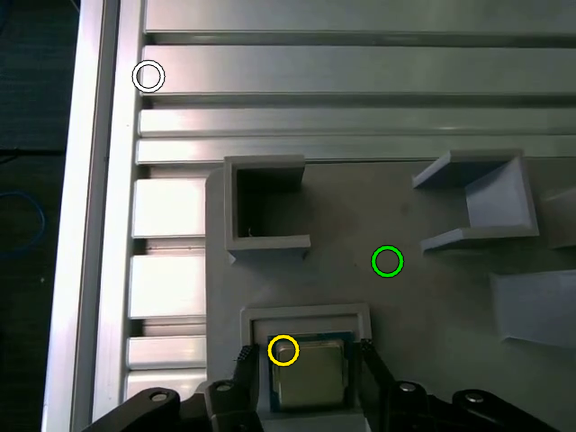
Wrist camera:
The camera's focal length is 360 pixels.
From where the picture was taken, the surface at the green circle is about 17.6 centimeters away.
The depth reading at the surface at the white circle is 19.6 centimeters.
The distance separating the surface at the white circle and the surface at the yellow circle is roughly 16.2 centimeters.
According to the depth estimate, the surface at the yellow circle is 15.2 centimeters from the camera.
